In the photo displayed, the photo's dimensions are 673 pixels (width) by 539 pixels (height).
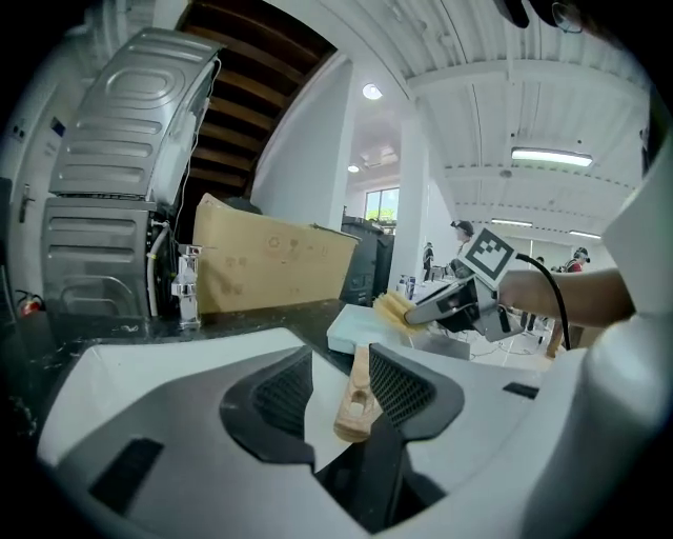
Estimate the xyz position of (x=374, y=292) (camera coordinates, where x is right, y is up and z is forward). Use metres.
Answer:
(0.362, -0.233, 1.544)

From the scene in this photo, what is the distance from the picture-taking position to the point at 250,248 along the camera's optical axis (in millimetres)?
389

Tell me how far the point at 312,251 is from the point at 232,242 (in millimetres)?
241

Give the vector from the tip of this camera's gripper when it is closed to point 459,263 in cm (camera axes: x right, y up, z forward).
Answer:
(18.4, 6.1, 10.8)

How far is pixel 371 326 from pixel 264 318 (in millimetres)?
286

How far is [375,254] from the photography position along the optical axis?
1.45 m

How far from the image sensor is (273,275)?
450mm

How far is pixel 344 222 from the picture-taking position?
1132 millimetres

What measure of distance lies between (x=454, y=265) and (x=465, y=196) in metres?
4.09

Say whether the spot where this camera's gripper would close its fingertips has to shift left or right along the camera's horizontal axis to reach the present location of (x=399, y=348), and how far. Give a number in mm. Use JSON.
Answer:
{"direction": "right", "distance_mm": 32}

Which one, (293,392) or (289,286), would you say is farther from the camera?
(289,286)

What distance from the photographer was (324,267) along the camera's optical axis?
57.4cm

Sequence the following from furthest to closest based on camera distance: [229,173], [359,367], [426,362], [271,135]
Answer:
1. [229,173]
2. [271,135]
3. [359,367]
4. [426,362]

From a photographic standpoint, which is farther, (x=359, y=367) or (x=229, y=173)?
(x=229, y=173)

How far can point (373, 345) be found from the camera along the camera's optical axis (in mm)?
101

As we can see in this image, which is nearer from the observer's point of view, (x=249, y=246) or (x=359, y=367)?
(x=359, y=367)

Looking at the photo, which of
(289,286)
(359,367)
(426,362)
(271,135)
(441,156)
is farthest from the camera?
(441,156)

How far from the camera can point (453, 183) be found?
2.53 metres

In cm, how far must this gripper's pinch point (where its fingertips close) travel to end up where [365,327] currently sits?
31.6

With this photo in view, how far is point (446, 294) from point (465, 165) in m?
3.35

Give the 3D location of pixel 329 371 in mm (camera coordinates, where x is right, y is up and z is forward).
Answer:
(-14, -170, 237)

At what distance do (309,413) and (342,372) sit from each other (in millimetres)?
94

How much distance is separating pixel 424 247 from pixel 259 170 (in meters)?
2.26

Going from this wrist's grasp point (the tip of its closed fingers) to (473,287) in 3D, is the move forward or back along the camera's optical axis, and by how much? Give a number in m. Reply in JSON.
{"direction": "forward", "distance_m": 0.068}

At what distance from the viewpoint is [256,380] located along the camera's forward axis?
0.06m

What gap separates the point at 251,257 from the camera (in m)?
0.40

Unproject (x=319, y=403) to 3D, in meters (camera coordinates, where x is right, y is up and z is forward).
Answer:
(-0.024, -0.171, 0.166)
